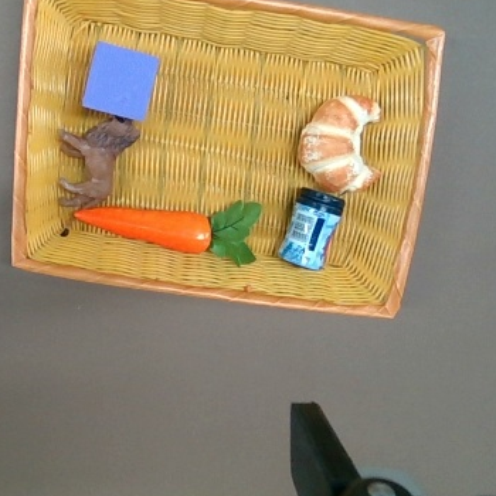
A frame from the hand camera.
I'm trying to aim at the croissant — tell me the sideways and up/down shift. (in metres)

0.185 to the right / 0.084 up

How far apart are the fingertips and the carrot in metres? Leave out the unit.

0.405

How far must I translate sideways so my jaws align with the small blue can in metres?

0.160 to the right

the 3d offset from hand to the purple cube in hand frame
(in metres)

0.028 to the left / 0.140 up / 0.359 forward

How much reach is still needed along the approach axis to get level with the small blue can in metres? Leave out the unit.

0.388

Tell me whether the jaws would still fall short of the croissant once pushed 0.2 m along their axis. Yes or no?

Yes

